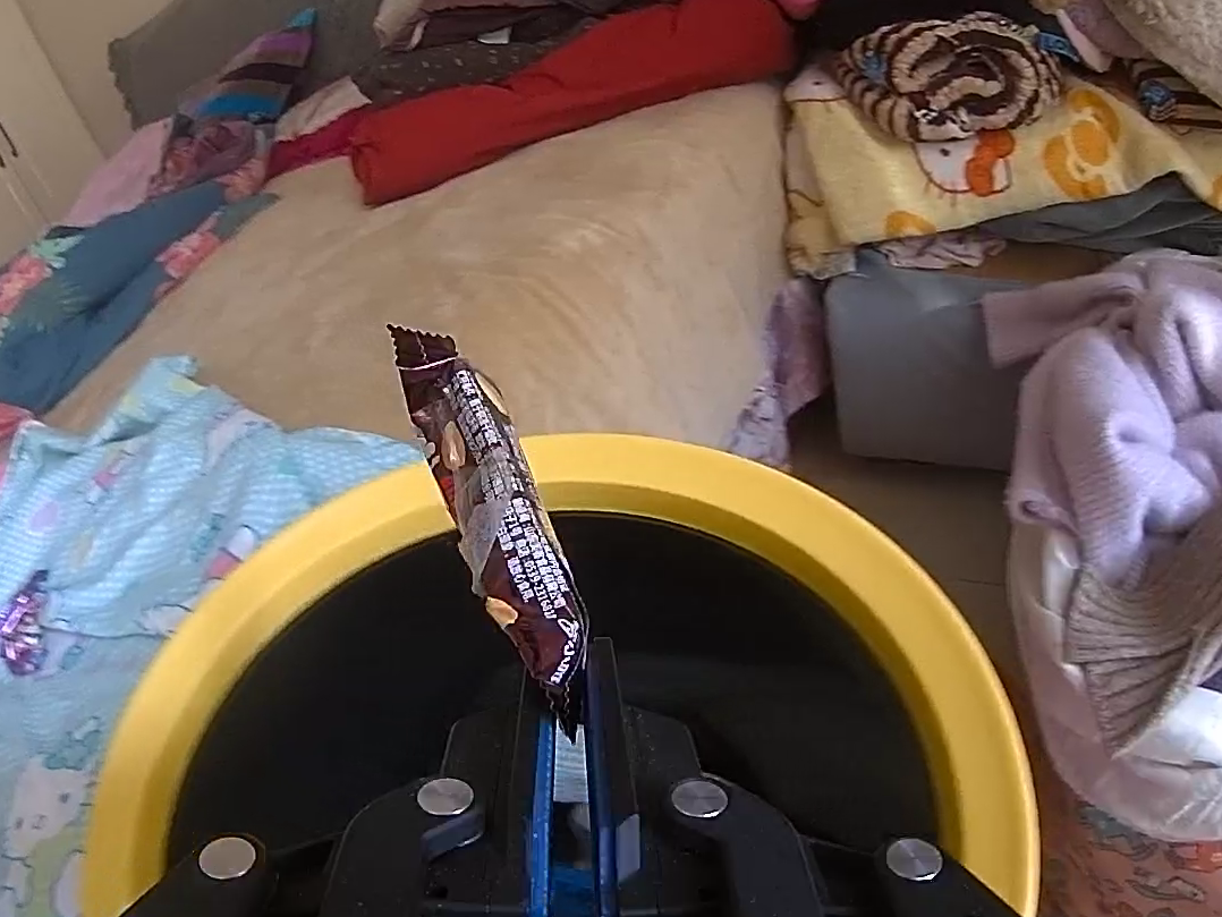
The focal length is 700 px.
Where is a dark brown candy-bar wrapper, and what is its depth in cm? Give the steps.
Location: (514, 554)
Edges: (461, 537), (542, 506)
Size in pixels = √((542 - 461)² + (537 - 506)²) = 87 px
True size ≈ 1.5 cm
Distance from the camera = focal length × true size / size in pixels = 700 × 1.5 / 87 = 12.1 cm
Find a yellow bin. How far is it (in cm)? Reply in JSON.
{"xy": [664, 487], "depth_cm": 22.7}
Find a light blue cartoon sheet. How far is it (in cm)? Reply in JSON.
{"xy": [135, 514], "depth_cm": 38.9}
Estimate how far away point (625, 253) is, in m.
0.479
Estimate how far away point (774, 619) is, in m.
0.210
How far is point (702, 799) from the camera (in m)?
0.078
